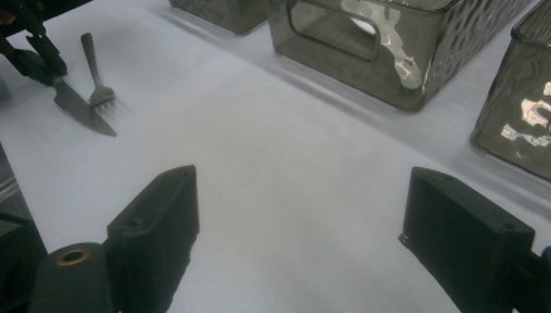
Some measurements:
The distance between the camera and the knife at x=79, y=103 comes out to 0.31m.
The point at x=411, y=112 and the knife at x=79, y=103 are 0.30m apart.
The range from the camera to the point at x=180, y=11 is 0.40m.
